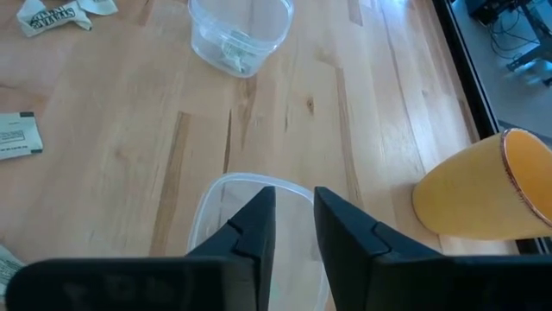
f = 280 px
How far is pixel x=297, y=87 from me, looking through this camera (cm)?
30.0 centimeters
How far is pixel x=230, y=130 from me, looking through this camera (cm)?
24.7 centimeters
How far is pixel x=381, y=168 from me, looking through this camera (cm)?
29.8 centimeters
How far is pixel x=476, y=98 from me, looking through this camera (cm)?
41.4 centimeters
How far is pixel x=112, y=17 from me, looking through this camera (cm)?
24.7 centimeters
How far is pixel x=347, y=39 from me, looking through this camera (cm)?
37.0 centimeters
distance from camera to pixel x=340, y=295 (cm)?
8.2 centimeters
